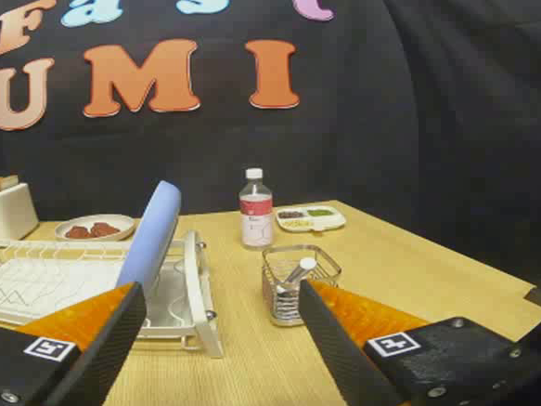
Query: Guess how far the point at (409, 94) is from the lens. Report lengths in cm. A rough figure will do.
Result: It's about 91 centimeters away.
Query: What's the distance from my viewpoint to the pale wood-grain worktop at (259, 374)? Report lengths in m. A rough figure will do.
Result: 0.26 meters, roughly.
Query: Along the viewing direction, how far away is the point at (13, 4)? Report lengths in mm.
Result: Approximately 501 millimeters.
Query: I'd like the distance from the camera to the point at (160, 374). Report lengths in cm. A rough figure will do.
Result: Maybe 25 centimeters.
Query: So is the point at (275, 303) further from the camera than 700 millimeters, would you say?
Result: no
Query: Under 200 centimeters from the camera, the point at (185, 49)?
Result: yes
